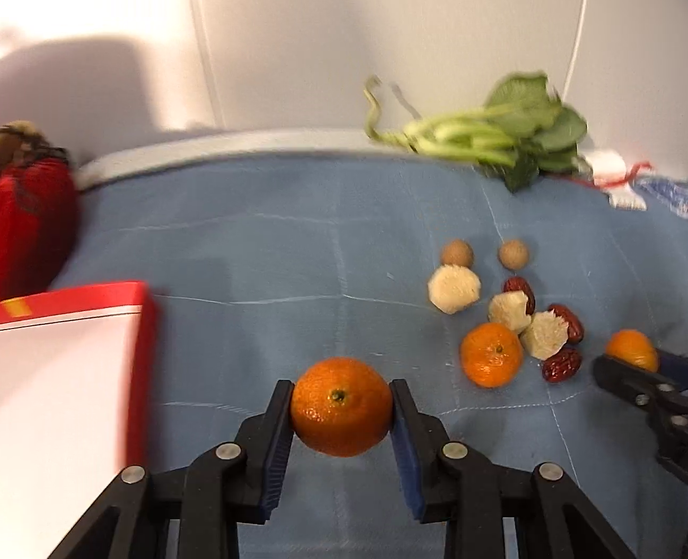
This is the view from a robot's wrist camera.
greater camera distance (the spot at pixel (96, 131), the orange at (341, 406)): The spot at pixel (96, 131)
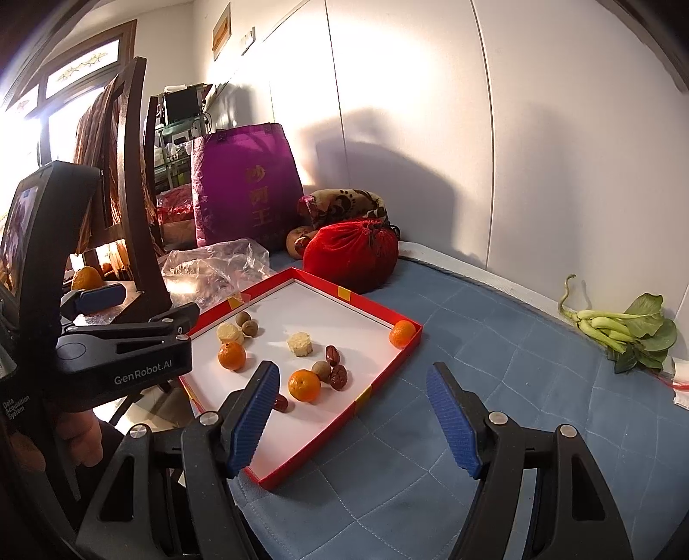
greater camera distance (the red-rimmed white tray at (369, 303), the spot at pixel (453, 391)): The red-rimmed white tray at (369, 303)
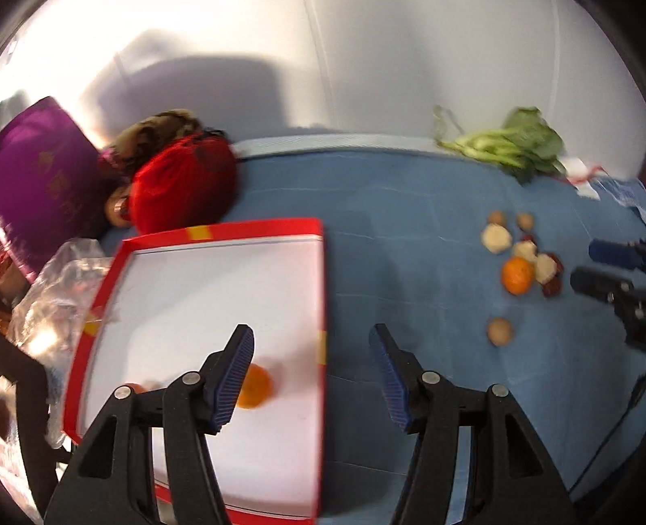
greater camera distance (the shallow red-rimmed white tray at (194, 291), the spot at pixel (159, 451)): The shallow red-rimmed white tray at (194, 291)
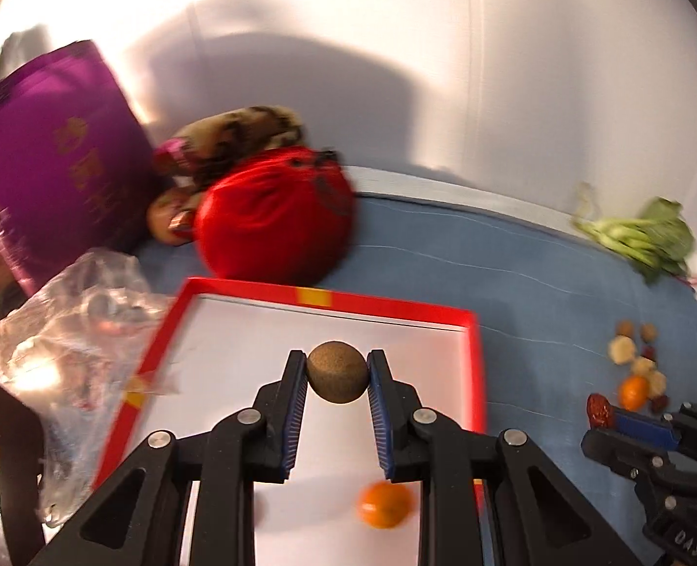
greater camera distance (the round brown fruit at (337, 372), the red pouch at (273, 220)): The red pouch
